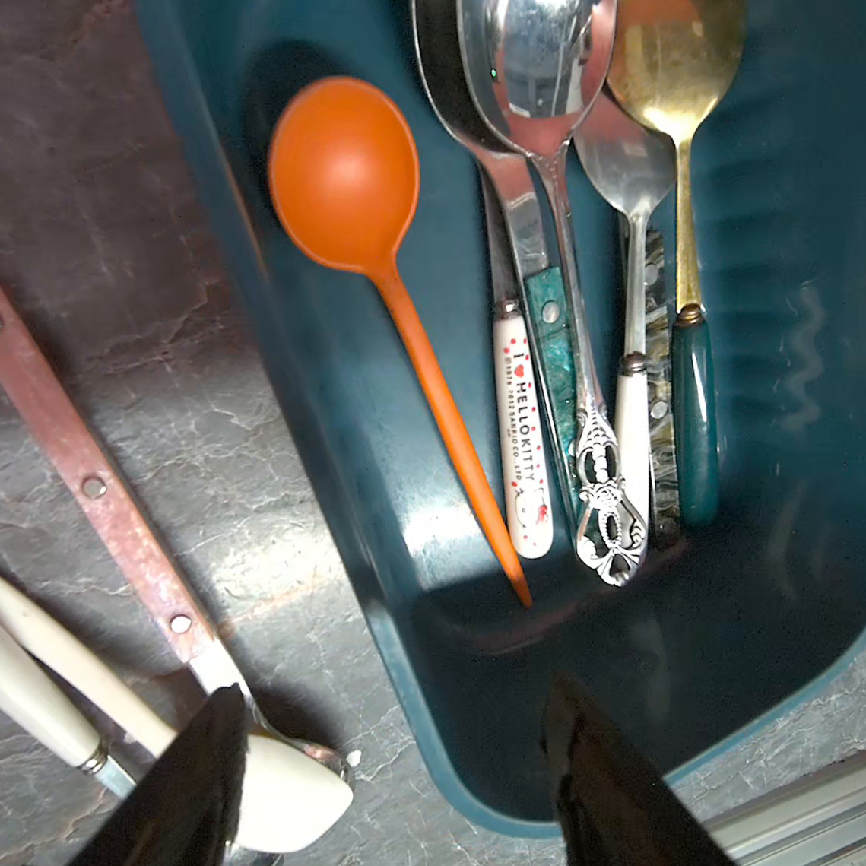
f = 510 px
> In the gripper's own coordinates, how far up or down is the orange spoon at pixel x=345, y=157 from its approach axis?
up: 8.5 centimeters
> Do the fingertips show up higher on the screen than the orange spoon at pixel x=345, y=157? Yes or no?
no
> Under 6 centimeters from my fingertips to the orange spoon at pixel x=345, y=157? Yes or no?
no
